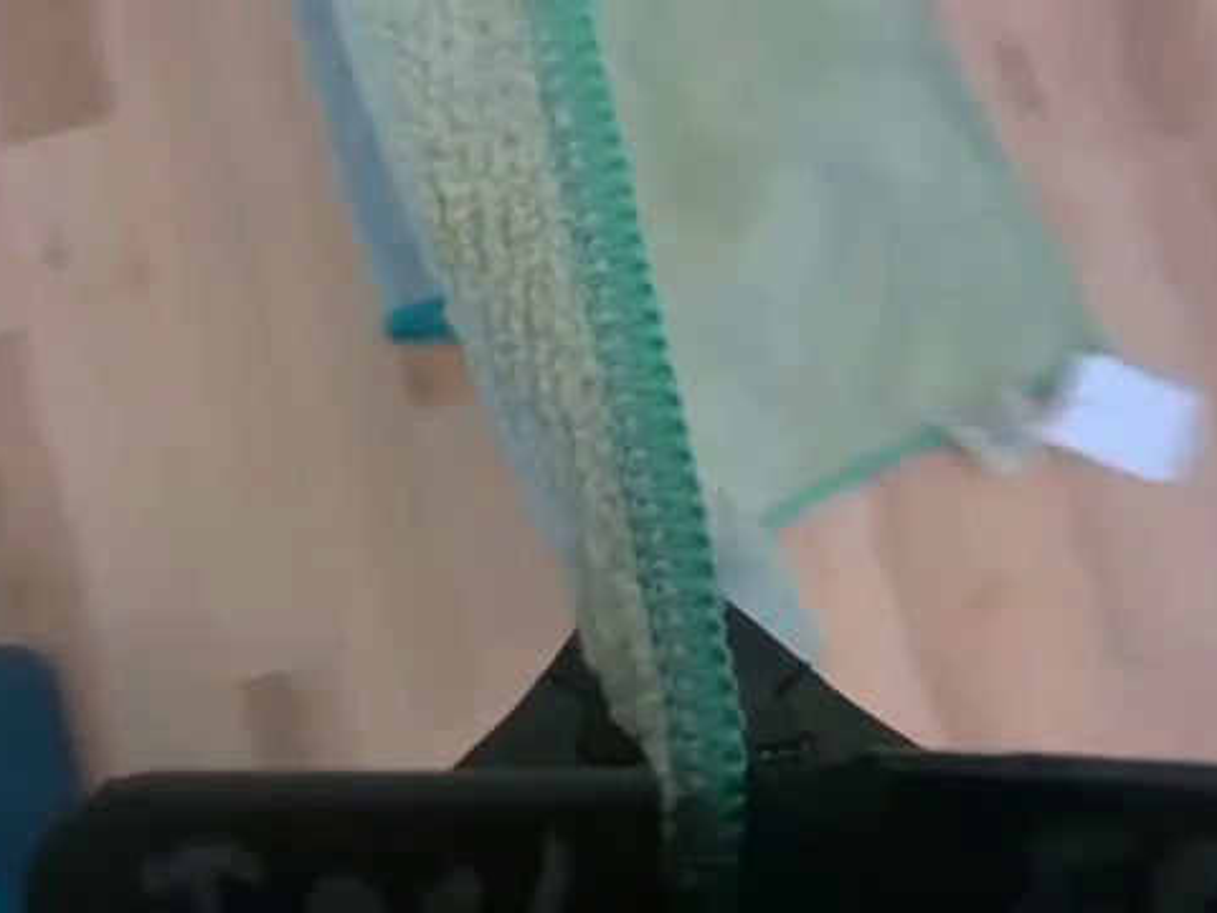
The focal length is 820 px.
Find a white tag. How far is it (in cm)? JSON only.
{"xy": [1121, 419], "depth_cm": 29.8}
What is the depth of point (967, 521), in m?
0.297
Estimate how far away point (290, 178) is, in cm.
31.7
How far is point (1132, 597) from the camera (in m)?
0.293
